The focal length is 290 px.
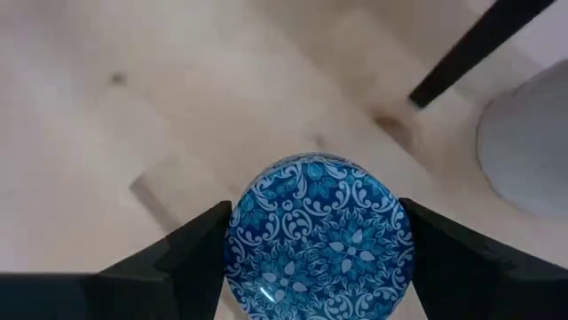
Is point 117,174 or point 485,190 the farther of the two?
point 117,174

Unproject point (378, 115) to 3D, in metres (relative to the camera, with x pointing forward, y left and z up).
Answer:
(0.162, -0.053, 0.026)

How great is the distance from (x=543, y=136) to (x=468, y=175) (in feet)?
0.146

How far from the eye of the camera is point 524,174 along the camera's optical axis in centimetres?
13.2

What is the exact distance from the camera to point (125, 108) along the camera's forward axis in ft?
0.586

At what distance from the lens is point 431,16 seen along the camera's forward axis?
0.543ft

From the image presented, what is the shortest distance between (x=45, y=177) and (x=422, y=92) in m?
0.230

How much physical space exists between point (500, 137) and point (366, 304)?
11.1cm

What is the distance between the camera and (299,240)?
85 mm

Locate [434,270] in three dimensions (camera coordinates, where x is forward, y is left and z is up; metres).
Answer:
(0.078, -0.041, -0.030)

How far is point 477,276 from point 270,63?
14.7cm

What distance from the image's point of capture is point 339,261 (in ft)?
0.280

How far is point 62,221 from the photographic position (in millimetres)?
174

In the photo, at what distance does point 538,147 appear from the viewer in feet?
0.386

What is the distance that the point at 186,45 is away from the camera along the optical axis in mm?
179

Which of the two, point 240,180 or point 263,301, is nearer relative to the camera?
point 263,301

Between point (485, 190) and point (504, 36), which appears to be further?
point (485, 190)
